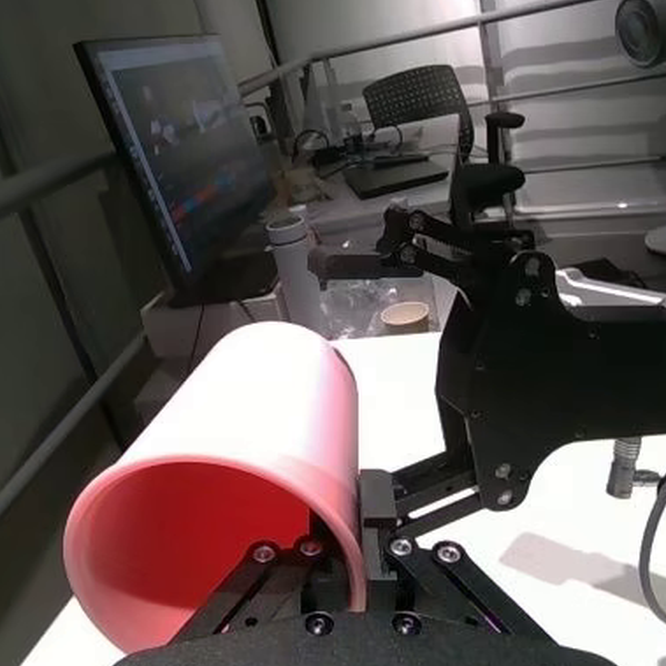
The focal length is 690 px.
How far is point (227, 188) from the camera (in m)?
1.29
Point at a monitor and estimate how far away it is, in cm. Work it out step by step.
Pixel: (166, 94)
Edge pixels: (145, 40), (229, 242)
Size in pixels = √((229 - 145)² + (242 - 40)²) = 219 px
Actual size ≈ 36.1 cm
Distance from the camera = focal length × actual size / size in pixels = 690 × 36.1 / 219 = 113.7 cm
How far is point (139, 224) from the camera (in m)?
1.37
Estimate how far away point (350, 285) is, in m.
1.17
